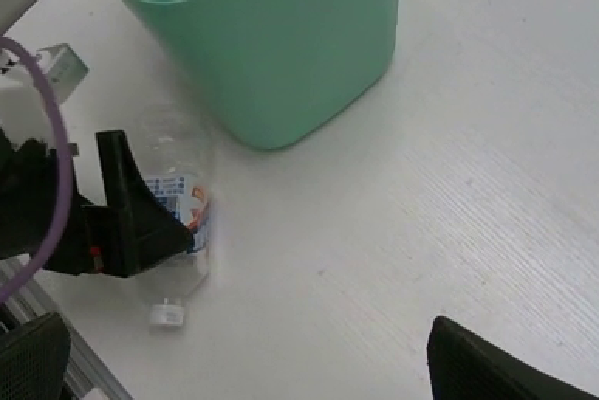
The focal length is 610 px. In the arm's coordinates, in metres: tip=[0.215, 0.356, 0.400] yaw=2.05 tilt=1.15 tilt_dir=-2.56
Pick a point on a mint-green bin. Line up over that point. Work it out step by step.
Mint-green bin: pixel (279, 45)
Spot straight below the gripper: (363, 386)
Gap right in the picture ≈ -0.038 m
Gap up in the picture ≈ 0.218 m
Picture right, in the arm's axes = (cos(yaw), sin(yaw)) = (cos(2.05), sin(2.05)) = (-0.461, 0.887)
Picture up, in the arm's axes = (-sin(yaw), cos(yaw)) = (-0.887, -0.461)
Move = gap right × picture right + gap up × picture up = -0.038 × (-0.461, 0.887) + 0.218 × (-0.887, -0.461) = (-0.176, -0.134) m
Goal = tip + move = (0.215, 0.356) + (-0.176, -0.134) = (0.039, 0.222) m
Length of the move = √((-0.176)² + (-0.134)²) = 0.221 m
Lined up already (within 0.02 m)? 0.221 ≥ 0.02, so no
